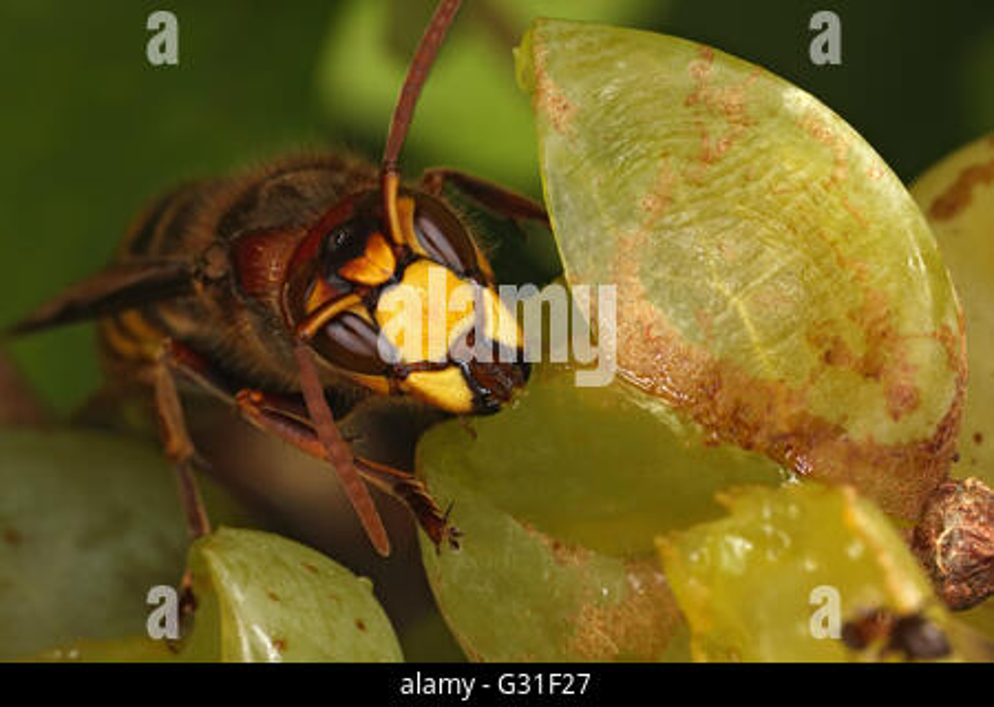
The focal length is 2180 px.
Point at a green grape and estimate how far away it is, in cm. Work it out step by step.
Position in the image: (752, 255)
Endpoints: (540, 20), (942, 476)
Apparent size = √((942 - 540)² + (476 - 20)²) = 608 px
True size ≈ 1.6 cm
Depth = focal length · true size / apparent size = 2180 · 1.6 / 608 = 5.7 cm
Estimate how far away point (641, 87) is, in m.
0.06
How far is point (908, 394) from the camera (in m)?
0.06
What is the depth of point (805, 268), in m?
0.06
